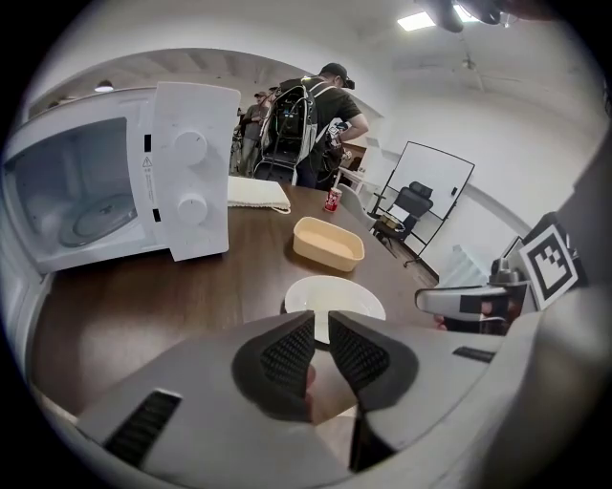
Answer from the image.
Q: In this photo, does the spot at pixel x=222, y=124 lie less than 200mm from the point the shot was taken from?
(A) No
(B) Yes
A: B
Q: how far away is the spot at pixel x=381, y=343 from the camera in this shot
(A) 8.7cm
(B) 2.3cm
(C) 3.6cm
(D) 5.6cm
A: D
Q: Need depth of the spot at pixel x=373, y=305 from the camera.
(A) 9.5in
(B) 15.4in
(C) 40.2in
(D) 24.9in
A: A
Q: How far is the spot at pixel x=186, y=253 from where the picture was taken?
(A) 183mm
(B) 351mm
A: A
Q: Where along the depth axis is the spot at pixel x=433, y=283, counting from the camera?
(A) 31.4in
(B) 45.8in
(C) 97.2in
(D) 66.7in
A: D
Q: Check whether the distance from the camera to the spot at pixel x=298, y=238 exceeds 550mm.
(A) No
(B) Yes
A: A
